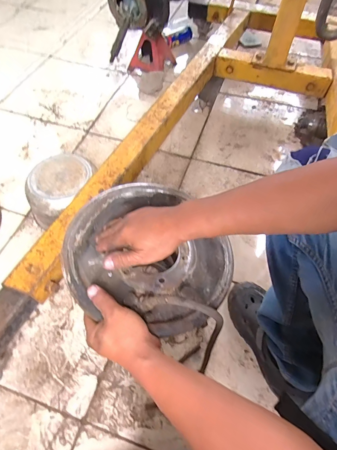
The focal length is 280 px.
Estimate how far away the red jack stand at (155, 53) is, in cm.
124.0
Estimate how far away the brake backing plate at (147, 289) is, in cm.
45.5
